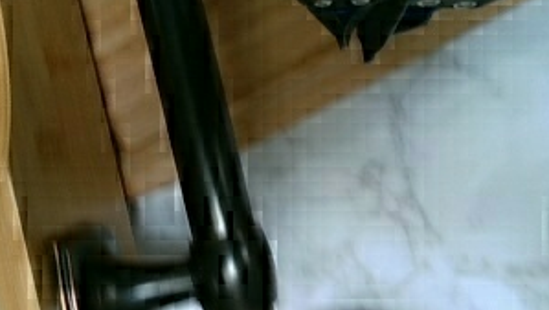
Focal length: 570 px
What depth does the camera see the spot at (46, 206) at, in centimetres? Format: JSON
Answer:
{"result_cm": 17.9}
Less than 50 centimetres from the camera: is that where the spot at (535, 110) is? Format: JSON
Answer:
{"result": true}
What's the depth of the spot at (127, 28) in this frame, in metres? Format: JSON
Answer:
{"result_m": 0.260}
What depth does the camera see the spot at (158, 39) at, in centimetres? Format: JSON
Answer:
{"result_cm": 18.8}
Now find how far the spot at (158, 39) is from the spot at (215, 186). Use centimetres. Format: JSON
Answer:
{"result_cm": 5.3}
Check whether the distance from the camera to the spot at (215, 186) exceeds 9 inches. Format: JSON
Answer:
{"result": false}
